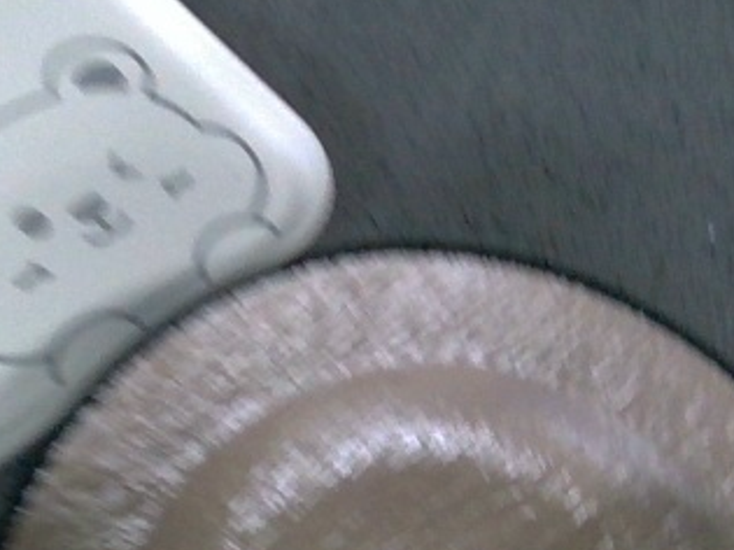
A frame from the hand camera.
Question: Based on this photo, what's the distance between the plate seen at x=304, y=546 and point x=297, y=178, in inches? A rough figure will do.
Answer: 5 inches.

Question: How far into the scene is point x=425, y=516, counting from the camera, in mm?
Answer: 230 millimeters.

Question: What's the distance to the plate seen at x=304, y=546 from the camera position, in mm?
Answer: 219 millimeters.

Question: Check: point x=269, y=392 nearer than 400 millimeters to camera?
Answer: Yes.

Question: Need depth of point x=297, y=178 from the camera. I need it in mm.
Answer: 296 millimeters.

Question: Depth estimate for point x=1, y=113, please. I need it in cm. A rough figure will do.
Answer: 30 centimeters.

